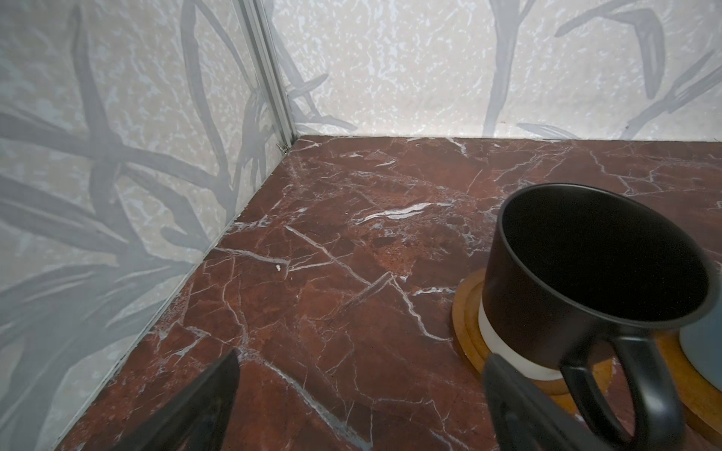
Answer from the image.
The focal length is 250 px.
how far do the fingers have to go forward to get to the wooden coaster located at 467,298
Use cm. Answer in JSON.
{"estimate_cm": 11.1}
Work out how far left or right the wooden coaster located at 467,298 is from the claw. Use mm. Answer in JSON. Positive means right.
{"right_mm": 97}
